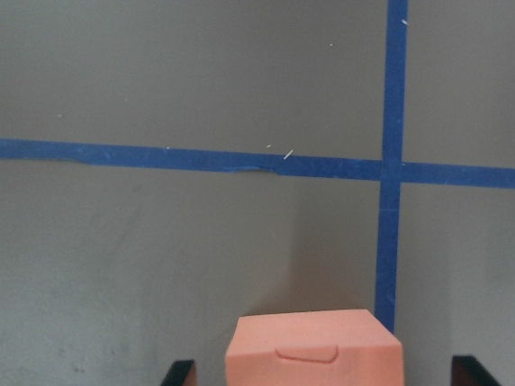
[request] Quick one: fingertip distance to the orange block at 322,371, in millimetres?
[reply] 21
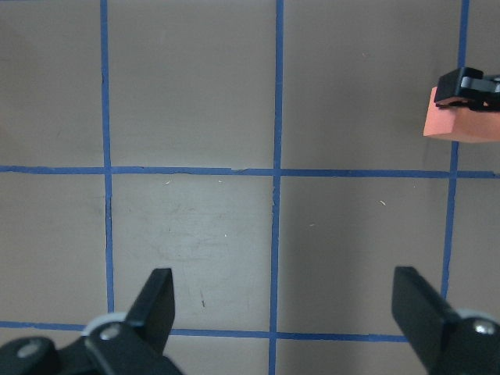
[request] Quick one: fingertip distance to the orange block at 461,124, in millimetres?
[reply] 311
